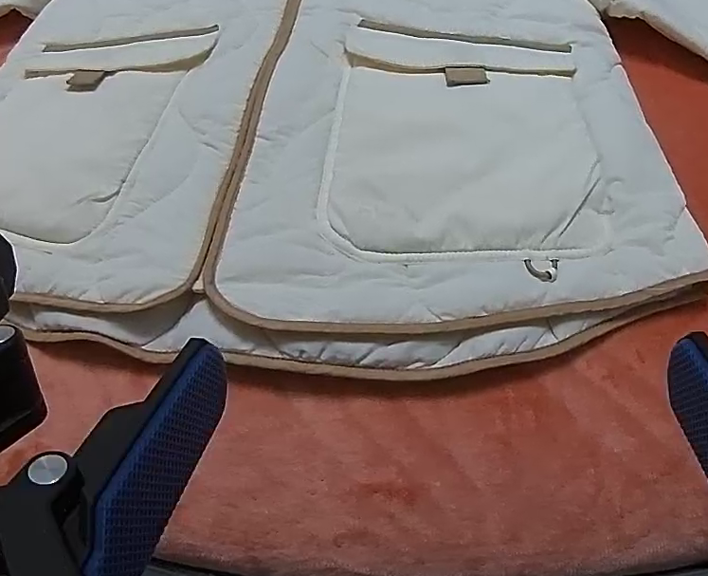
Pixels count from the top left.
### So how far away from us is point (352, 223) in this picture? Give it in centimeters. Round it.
about 29 cm

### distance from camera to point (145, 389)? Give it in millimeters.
about 270 mm

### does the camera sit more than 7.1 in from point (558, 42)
yes

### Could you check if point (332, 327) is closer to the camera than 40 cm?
yes

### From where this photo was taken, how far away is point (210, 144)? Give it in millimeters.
about 332 mm

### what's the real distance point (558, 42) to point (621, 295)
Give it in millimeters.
about 214 mm

